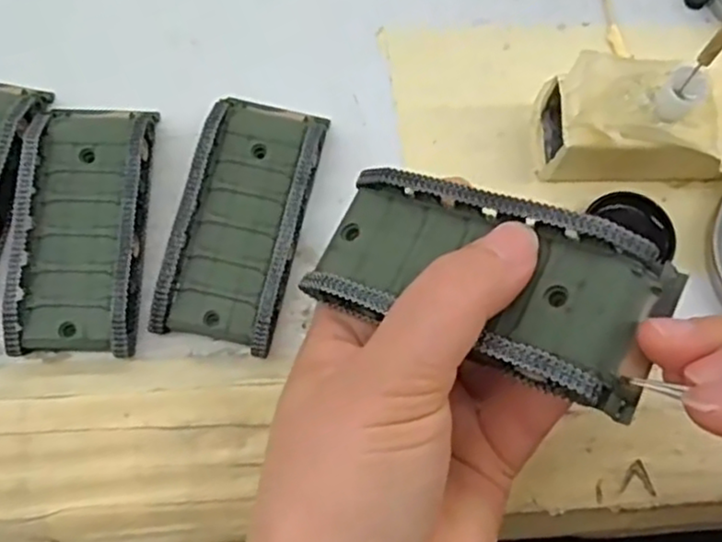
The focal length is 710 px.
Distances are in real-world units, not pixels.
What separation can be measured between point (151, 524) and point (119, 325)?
6.8cm

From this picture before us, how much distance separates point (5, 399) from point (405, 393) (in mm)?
161

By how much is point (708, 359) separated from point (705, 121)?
0.414 feet

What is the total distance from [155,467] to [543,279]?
0.478 ft

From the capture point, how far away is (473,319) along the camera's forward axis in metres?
0.171

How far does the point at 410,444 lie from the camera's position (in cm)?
16.3

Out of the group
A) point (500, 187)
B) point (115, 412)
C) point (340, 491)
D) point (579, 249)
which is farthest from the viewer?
point (500, 187)

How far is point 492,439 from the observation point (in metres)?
0.196

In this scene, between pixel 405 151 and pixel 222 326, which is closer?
pixel 222 326

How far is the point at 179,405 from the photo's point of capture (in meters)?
0.250

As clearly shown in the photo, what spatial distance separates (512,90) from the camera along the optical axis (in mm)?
292

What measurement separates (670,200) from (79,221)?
227 millimetres

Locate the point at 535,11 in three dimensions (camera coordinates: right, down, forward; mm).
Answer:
(75, -111, 302)

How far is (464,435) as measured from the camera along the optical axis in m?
0.201

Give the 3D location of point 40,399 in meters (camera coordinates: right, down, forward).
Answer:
(-0.113, 0.045, 0.249)

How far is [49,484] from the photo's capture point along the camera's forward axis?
0.240 m

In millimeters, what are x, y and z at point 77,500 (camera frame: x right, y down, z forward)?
(-96, 78, 239)

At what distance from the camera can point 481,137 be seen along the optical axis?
0.943ft

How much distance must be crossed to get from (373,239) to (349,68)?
0.363ft

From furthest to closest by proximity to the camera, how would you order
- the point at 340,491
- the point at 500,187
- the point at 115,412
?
the point at 500,187 > the point at 115,412 > the point at 340,491

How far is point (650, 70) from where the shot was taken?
260 millimetres

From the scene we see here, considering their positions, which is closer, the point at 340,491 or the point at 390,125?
the point at 340,491

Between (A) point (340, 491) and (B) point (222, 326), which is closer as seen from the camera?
(A) point (340, 491)
